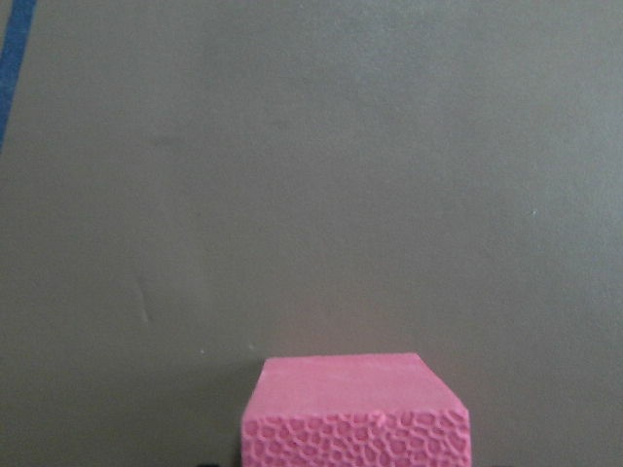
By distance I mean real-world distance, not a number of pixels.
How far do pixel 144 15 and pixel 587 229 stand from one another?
0.656ft

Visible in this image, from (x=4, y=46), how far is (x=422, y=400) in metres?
0.208

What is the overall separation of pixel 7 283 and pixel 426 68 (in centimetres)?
19.1

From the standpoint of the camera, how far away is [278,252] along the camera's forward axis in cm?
18.2

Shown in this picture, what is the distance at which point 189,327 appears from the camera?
18.1 cm

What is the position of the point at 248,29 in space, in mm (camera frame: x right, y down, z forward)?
(-26, -83, 184)

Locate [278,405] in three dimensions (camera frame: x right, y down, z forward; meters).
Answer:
(-0.009, 0.048, 0.125)

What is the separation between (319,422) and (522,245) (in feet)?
0.374

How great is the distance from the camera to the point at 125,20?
18.4 cm

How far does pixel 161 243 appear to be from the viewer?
182 millimetres

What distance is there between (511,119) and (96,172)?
0.170 metres

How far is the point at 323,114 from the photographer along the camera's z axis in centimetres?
18.3

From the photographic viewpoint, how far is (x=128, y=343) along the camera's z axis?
18.1 cm

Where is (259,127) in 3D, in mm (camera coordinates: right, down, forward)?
(-22, -42, 183)

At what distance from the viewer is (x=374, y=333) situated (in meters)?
0.180

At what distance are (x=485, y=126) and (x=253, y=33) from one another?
0.333 ft

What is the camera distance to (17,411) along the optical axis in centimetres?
18.0

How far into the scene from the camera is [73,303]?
18.2 centimetres
